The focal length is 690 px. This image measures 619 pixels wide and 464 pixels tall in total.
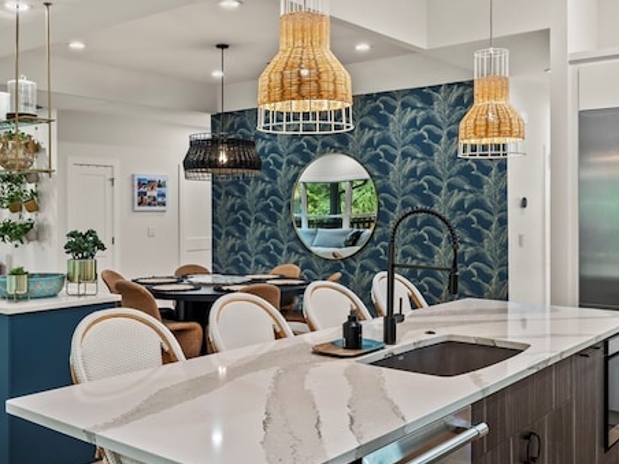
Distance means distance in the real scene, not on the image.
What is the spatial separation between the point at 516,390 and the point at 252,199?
560cm

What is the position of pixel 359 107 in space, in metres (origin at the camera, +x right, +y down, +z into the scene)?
(0.49, -1.23, 6.77)

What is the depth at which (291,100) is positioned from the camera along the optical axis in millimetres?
2195

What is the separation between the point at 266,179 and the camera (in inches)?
294

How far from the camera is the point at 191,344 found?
462 cm

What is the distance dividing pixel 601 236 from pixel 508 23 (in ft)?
5.18

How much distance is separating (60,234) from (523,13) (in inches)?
211

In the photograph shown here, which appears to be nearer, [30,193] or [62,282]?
[62,282]

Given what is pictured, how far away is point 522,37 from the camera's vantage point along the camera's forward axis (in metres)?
4.88

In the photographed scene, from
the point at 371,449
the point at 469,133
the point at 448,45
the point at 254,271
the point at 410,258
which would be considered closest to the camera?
the point at 371,449

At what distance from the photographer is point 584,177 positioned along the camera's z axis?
4.62 m

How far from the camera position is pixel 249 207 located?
7632 millimetres

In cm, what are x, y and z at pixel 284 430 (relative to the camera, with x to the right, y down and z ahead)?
(-6, 45, 157)

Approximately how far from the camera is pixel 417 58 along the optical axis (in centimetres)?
630

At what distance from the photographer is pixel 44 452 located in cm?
349

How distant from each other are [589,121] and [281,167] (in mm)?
3498

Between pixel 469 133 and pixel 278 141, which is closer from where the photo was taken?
pixel 469 133

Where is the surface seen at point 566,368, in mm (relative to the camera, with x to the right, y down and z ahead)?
(950, 507, 2611)

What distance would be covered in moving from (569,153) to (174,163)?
5.81 m

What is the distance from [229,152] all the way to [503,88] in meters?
2.77

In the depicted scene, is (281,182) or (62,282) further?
(281,182)

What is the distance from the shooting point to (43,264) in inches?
301

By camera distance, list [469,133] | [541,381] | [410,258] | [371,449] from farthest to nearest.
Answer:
[410,258]
[469,133]
[541,381]
[371,449]
